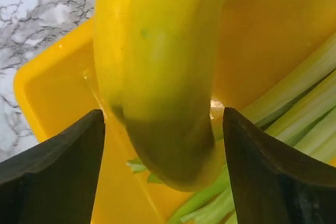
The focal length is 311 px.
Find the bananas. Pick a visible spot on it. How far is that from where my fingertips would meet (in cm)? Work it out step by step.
Where the fingertips would meet: at (162, 115), depth: about 14.9 cm
Bananas: at (166, 1), depth: about 10.1 cm
Forward = object depth - fingertip depth = 10.1 - 14.9 = -4.8 cm
Right of the fingertips: about 0.3 cm
Down from the fingertips: about -4.3 cm
Distance = sqrt(forward^2 + right^2 + down^2) = sqrt((-4.8)^2 + 0.3^2 + (-4.3)^2) = 6.5 cm
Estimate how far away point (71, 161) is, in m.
0.101
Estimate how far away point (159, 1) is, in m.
0.102
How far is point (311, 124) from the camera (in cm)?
17.6
